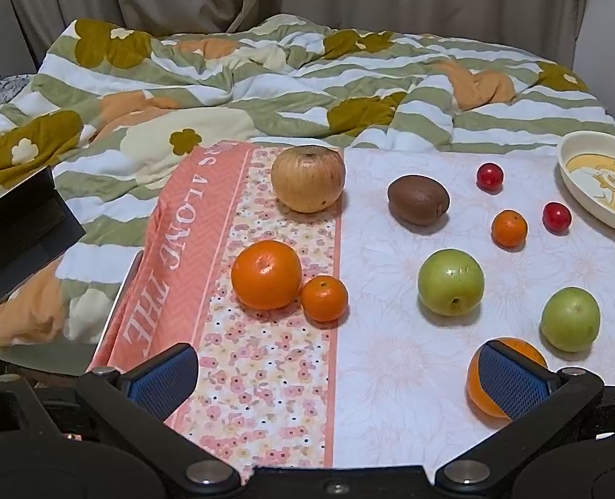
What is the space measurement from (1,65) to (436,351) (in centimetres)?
165.8

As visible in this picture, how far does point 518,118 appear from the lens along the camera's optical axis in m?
0.94

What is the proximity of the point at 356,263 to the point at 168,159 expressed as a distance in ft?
1.90

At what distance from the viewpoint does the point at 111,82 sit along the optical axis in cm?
100.3

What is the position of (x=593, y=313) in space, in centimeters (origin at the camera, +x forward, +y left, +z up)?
(28.7, -22.1, -5.1)

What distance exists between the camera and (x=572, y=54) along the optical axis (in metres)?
1.28

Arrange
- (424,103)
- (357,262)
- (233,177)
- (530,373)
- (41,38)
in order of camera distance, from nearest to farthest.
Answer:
(530,373) < (357,262) < (233,177) < (424,103) < (41,38)

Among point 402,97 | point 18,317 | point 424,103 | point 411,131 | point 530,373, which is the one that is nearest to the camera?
point 530,373

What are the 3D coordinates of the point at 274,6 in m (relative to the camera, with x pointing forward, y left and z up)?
(1.383, 0.130, 0.863)

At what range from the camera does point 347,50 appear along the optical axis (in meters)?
1.21

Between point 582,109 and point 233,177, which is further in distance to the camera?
point 582,109

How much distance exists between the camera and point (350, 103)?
3.056 feet

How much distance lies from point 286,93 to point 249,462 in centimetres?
87.8

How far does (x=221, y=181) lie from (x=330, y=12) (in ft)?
4.08

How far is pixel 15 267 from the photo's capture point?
68.4 cm

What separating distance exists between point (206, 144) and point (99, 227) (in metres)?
0.28

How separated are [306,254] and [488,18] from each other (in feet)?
4.81

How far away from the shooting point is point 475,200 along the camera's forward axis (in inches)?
17.55

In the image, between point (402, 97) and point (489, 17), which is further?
point (489, 17)

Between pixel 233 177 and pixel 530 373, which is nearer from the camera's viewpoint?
pixel 530 373

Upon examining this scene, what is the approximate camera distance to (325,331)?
344 millimetres

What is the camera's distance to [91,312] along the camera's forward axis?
0.65m

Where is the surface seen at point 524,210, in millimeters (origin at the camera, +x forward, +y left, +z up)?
(434, -235, 43)
